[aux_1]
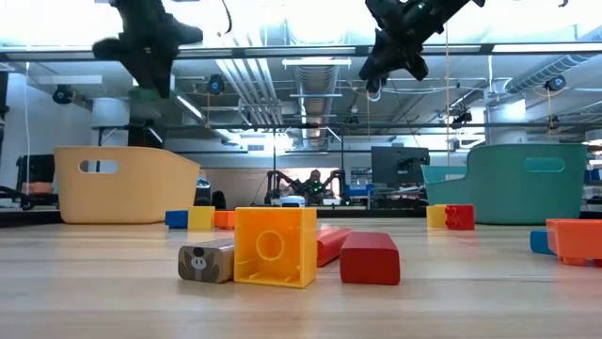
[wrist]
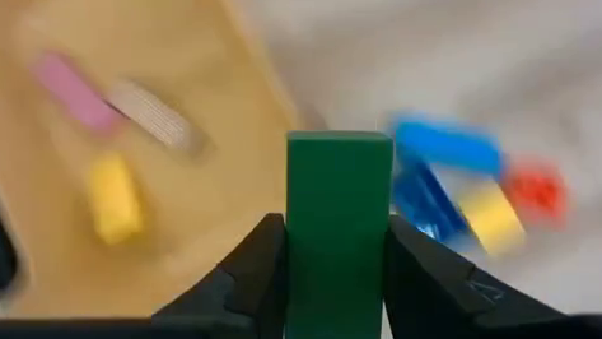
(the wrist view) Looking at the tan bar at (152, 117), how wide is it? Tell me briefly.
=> Looks like 0.025 m.
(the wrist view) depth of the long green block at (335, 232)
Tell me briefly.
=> 0.091 m, roughly.
